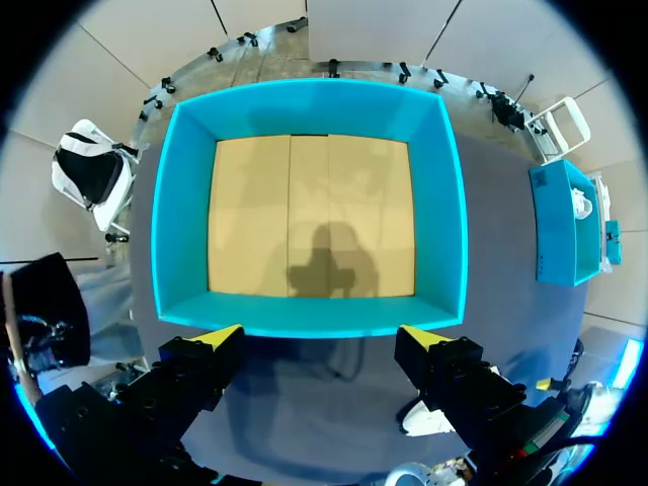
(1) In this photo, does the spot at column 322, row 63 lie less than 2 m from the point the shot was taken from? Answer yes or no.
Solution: Yes.
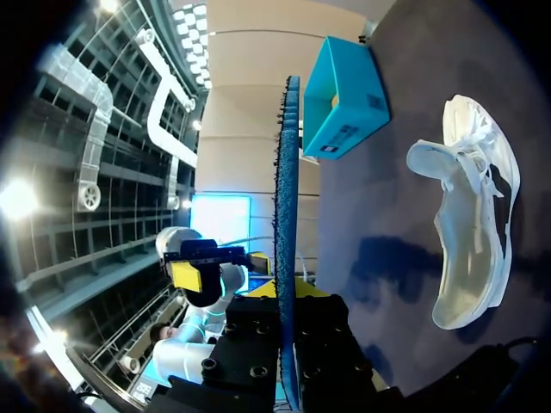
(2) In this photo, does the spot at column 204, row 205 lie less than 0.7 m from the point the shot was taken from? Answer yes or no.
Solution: No.
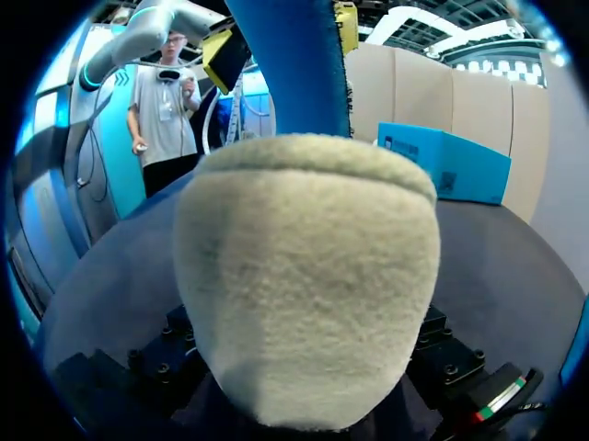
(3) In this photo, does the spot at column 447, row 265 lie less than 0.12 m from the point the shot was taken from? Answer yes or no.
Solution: No.
